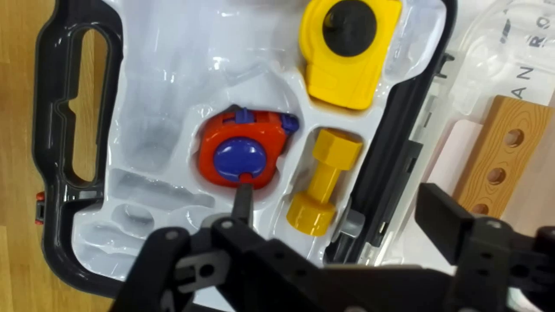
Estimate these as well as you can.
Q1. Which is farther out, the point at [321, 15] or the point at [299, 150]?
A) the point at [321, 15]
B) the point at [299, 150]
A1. B) the point at [299, 150]

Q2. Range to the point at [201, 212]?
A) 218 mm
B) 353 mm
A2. A) 218 mm

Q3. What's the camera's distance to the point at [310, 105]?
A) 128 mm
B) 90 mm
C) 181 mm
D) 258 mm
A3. C) 181 mm

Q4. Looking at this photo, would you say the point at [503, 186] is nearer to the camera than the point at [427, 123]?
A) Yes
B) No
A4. B) No

